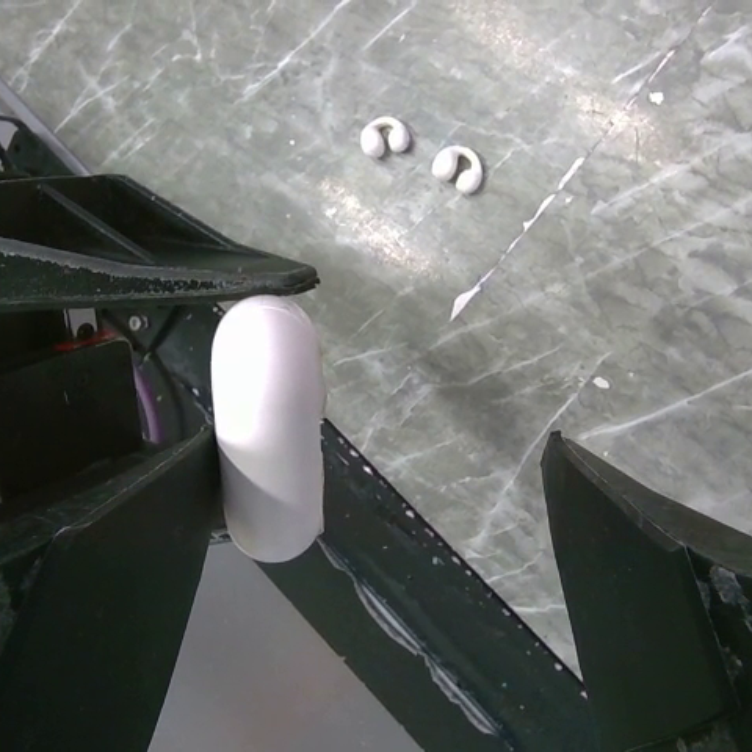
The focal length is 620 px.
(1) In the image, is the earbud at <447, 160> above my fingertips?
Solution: Yes
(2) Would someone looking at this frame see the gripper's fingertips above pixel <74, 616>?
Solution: Yes
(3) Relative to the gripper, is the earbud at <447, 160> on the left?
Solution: No
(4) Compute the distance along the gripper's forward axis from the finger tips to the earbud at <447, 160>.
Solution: 218 millimeters
